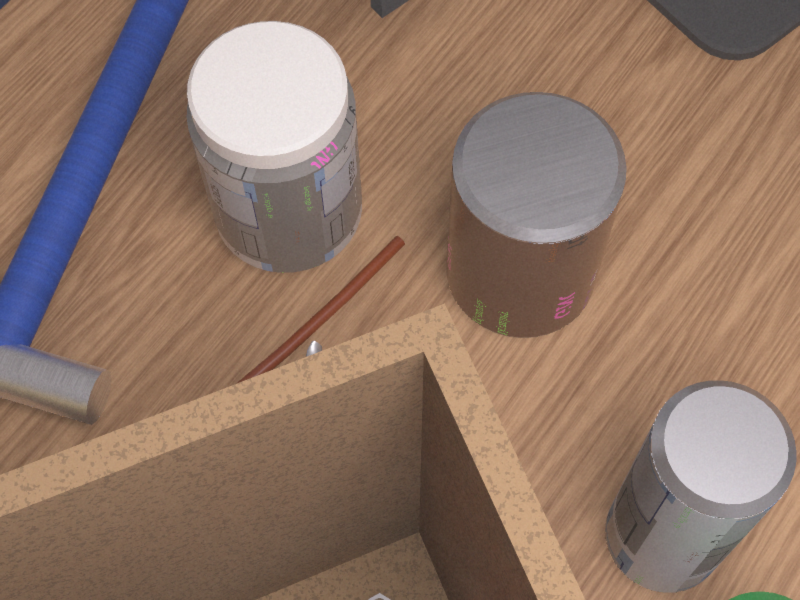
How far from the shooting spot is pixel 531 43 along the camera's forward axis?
2.346ft

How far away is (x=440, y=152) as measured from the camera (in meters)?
0.69

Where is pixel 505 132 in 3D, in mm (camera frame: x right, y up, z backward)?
(45, 72, -563)

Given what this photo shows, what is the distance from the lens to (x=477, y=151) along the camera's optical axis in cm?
56.0

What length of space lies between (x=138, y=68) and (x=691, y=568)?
37.1cm

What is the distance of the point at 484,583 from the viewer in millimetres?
461

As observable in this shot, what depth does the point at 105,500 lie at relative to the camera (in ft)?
1.33

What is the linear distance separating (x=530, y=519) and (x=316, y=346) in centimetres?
26.9

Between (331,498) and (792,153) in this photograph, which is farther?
(792,153)

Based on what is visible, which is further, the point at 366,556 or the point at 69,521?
the point at 366,556

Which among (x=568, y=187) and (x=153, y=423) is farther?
(x=568, y=187)

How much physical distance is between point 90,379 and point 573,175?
23.9 centimetres

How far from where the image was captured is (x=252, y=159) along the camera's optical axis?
559 mm

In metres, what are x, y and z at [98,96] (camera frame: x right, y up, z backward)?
(-0.154, 0.104, -0.673)

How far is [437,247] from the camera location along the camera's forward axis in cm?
66.4

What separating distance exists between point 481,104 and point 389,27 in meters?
0.07

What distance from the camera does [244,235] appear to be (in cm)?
62.4
